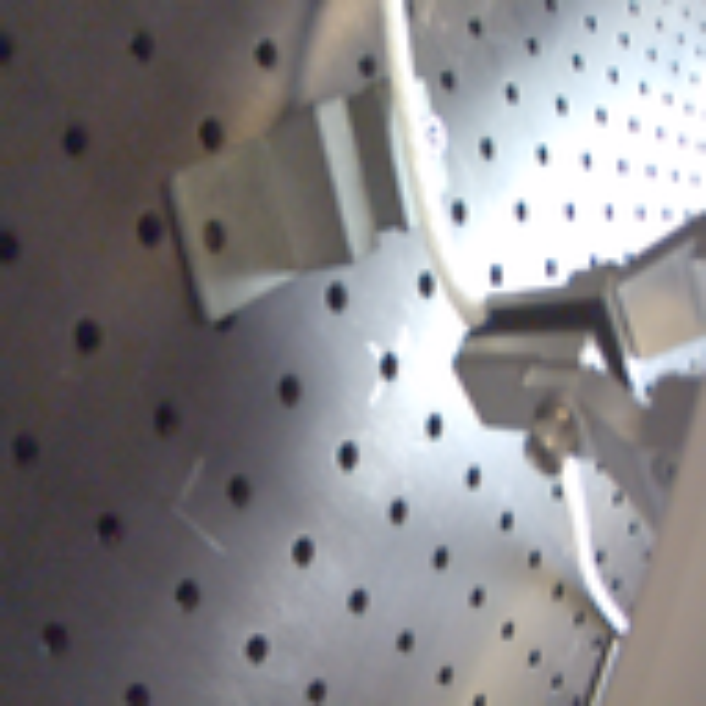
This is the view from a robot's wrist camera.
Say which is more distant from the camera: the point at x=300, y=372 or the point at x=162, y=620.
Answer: I'd go with the point at x=300, y=372.
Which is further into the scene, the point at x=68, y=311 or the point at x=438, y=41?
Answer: That's the point at x=438, y=41.
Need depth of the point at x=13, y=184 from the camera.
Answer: Somewhere near 113mm.
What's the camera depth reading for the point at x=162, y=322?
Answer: Looks like 136mm.
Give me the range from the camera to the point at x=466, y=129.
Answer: About 196mm.
